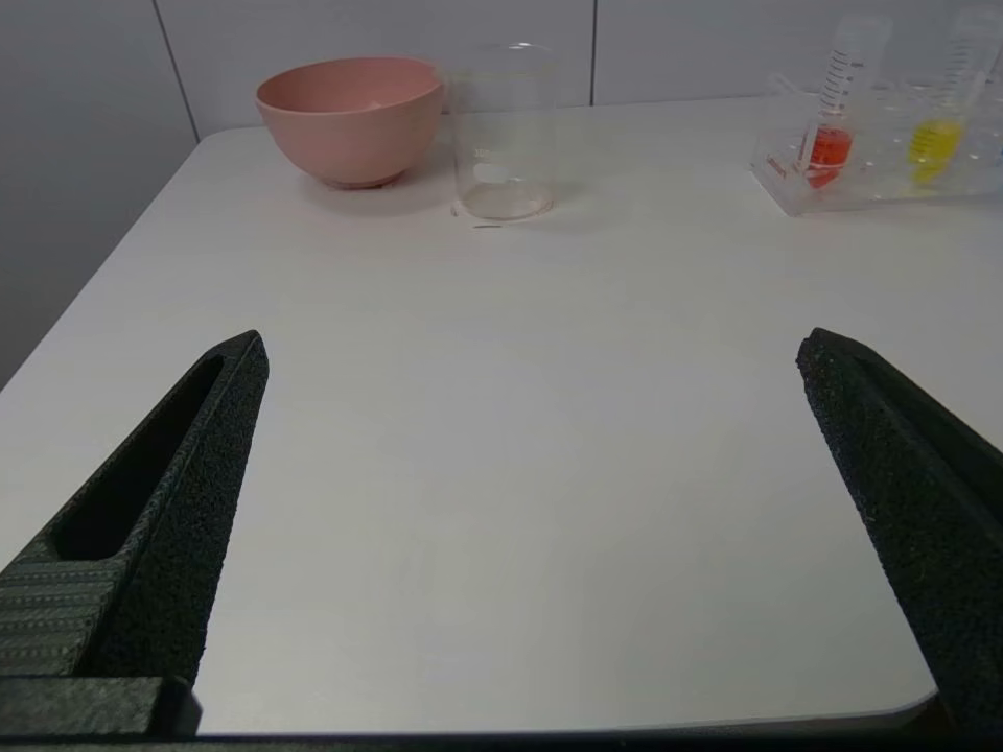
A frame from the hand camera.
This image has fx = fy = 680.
How much distance separates the camera from the pink bowl? (in mm) A rough figure will do. Leave out the unit. 489
From this photo, how wide is the pink bowl? (in mm) A rough figure will do. Leave out the unit. 127
